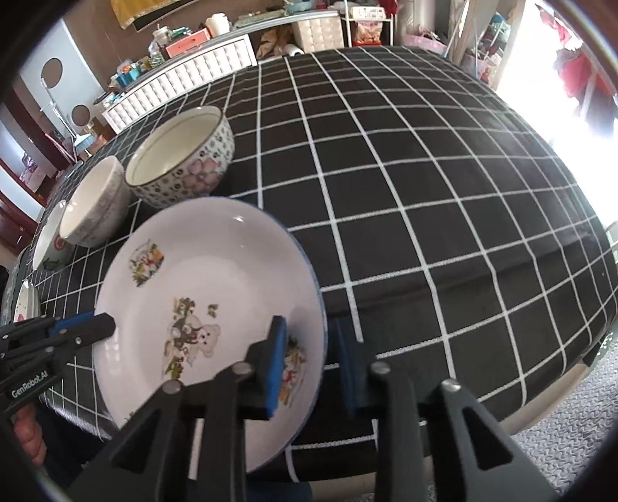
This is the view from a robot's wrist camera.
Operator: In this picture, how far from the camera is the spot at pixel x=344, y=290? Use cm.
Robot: 14.3 cm.
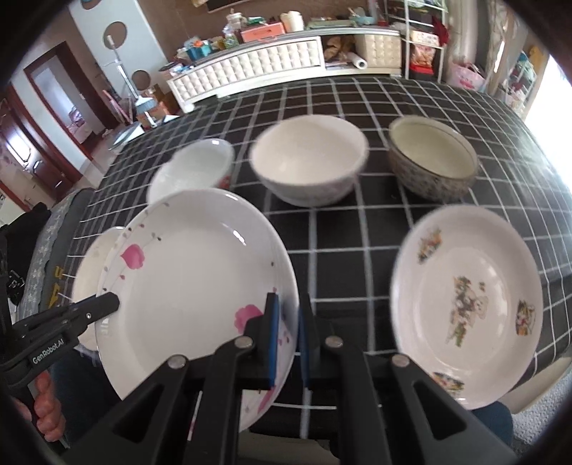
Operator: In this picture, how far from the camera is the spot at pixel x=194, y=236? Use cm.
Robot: 17.0 cm.
